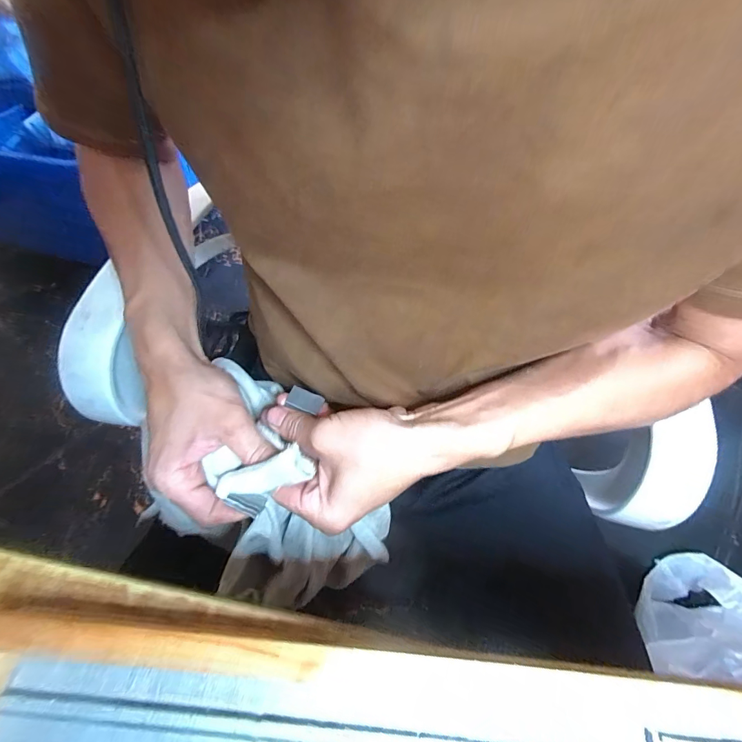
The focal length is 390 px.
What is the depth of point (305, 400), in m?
0.316
